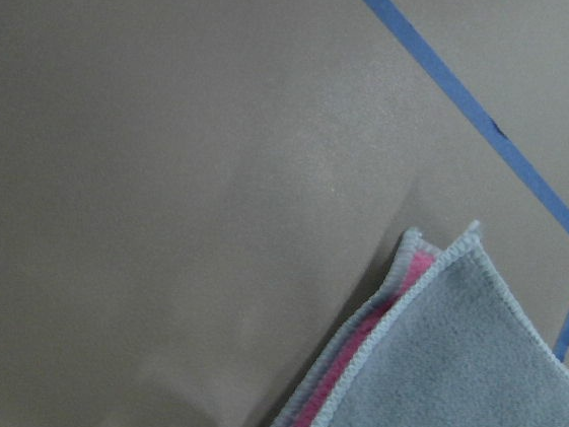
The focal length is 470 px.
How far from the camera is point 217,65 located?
159mm

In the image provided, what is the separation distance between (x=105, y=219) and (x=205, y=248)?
0.033 meters

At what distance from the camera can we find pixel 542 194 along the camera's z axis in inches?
9.13

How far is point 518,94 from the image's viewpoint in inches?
8.93

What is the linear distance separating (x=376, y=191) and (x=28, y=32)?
0.129 metres

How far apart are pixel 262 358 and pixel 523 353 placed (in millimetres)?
124

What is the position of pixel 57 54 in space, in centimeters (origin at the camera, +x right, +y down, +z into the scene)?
(-6.7, -4.7, 13.6)

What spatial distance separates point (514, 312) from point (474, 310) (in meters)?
0.023

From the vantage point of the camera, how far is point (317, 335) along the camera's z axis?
17.3cm

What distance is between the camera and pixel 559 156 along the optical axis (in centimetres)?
23.9

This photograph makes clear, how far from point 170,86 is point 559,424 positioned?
0.227 metres

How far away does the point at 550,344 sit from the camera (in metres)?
0.231

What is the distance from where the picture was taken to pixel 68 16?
0.138m

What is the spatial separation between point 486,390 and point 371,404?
6.0 centimetres

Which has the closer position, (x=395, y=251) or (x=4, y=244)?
(x=4, y=244)

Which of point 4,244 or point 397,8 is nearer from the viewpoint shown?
point 4,244

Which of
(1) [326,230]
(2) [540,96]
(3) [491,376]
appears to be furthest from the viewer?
(2) [540,96]

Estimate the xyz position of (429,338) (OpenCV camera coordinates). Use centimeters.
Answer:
(5.7, 4.9, 18.7)

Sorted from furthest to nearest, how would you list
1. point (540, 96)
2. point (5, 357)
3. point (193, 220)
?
point (540, 96), point (193, 220), point (5, 357)

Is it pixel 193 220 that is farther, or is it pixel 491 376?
pixel 491 376

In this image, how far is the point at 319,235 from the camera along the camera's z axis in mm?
175

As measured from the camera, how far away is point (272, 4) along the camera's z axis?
169 millimetres

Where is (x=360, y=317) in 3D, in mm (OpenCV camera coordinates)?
(28, 39, 176)
